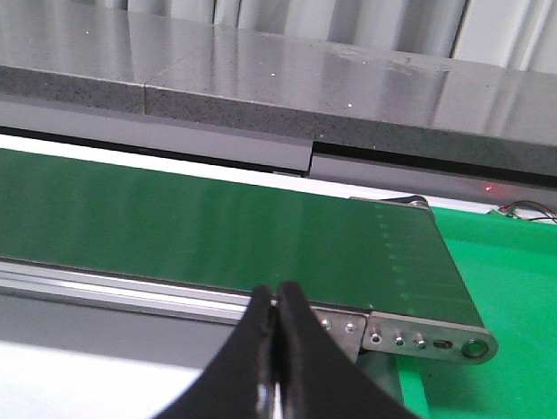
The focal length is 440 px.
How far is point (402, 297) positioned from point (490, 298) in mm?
174

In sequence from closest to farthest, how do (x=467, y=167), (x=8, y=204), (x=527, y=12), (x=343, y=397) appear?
1. (x=343, y=397)
2. (x=8, y=204)
3. (x=467, y=167)
4. (x=527, y=12)

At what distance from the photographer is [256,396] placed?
2.67 inches

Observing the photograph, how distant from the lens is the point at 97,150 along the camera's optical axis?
58.5cm

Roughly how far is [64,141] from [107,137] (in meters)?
0.060

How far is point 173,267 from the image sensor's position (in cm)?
29.1

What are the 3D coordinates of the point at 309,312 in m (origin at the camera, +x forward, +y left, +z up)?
(0.097, -0.007, -0.022)

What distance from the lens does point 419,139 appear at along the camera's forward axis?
56.0 centimetres

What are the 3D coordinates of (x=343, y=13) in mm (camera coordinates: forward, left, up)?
(1068, -158, 477)

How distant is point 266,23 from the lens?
108.6 cm

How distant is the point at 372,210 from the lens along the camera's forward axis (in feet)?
1.298

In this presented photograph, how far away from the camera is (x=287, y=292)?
10.7 cm

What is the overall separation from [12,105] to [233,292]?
48.0cm

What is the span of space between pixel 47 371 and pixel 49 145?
37.0 centimetres

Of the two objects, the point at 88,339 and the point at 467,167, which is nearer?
the point at 88,339

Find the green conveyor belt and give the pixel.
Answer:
(214, 230)

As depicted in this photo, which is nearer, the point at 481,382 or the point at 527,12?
the point at 481,382

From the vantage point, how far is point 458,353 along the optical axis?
0.282 metres
